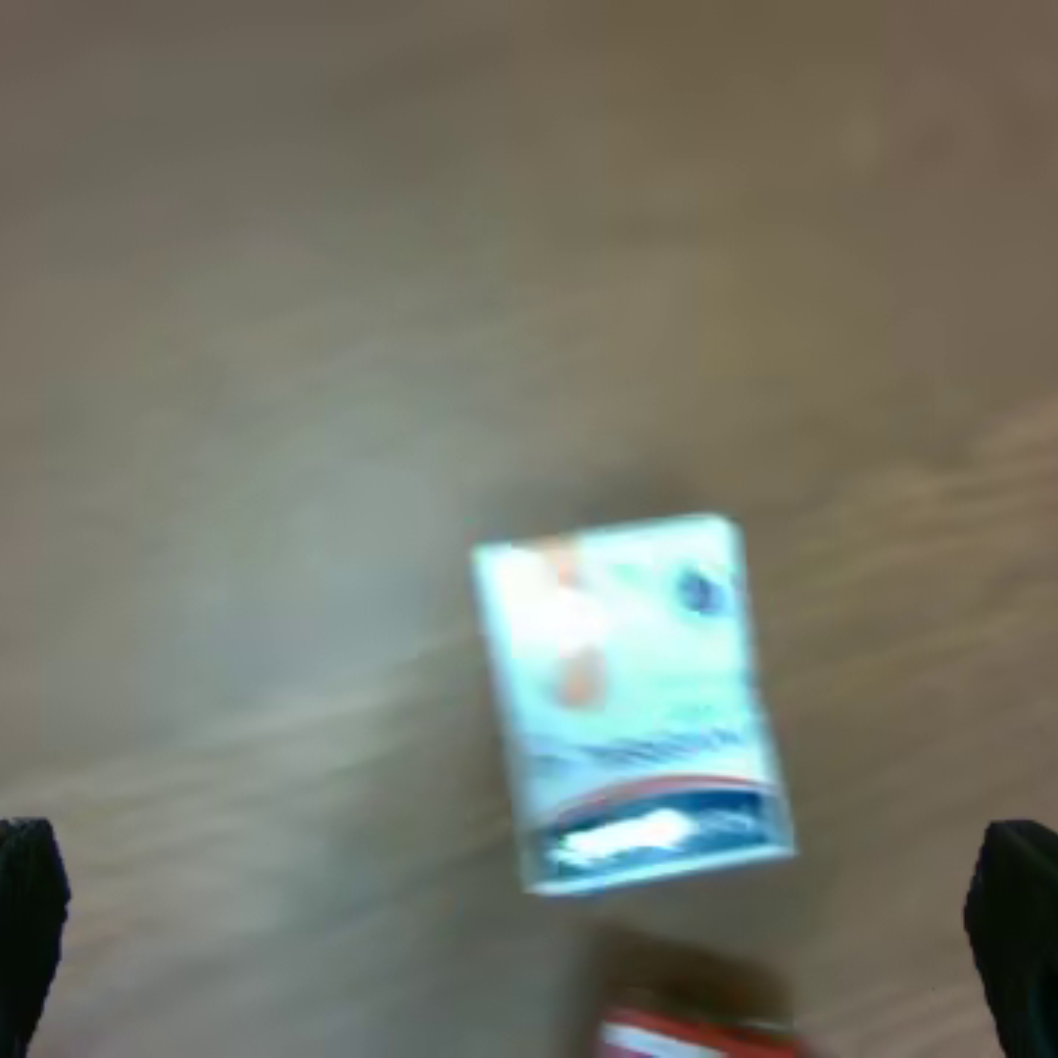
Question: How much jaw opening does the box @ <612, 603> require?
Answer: 0.081 meters

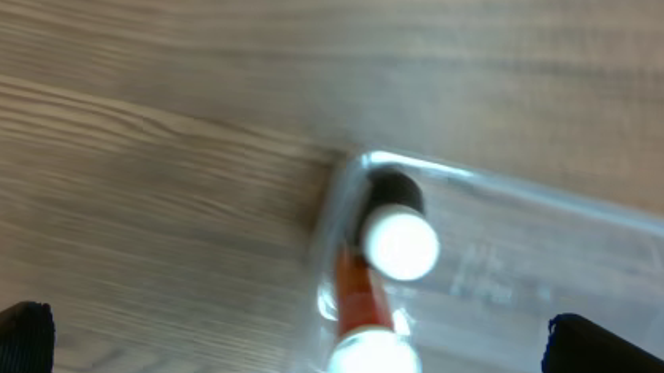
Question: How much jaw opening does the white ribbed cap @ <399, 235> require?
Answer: 0.035 meters

